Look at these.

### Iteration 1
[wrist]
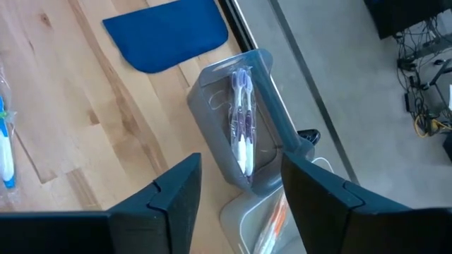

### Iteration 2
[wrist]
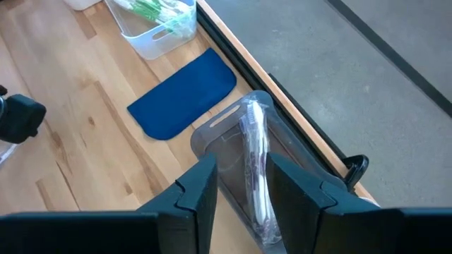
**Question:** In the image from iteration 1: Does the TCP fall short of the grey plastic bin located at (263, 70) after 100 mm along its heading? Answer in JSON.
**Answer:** {"answer": true}

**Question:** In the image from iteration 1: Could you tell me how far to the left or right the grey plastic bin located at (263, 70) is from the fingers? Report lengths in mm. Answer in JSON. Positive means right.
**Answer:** {"right_mm": 52}

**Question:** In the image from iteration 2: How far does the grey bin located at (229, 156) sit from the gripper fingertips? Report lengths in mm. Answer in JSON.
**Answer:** {"answer_mm": 284}

